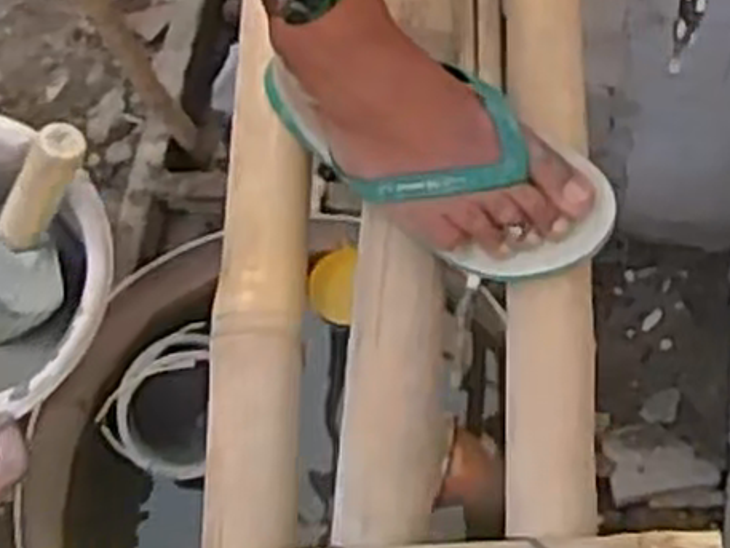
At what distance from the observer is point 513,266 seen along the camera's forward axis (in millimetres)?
806

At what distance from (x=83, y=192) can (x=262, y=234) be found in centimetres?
14.0

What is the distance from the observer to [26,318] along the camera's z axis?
1005 mm

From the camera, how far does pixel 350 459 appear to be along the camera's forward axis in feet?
2.62

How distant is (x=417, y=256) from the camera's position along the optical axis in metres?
0.83

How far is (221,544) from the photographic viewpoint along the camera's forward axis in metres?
0.78

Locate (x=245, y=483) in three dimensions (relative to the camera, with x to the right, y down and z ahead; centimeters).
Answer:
(-7.6, 13.4, 79.2)

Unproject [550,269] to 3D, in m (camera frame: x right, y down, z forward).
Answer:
(0.127, -0.003, 0.805)

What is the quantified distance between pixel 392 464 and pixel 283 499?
0.07 metres

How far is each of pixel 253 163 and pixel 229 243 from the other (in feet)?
0.20

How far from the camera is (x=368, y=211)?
0.84m

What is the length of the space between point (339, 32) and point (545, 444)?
11.97 inches

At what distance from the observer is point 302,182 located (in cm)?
87.0

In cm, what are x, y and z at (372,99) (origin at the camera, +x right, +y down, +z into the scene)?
(0.5, -11.6, 78.4)

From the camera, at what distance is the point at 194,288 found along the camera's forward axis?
9.457ft

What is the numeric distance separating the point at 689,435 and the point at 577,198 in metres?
2.12

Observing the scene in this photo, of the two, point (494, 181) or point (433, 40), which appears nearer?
point (494, 181)

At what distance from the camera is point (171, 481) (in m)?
2.70
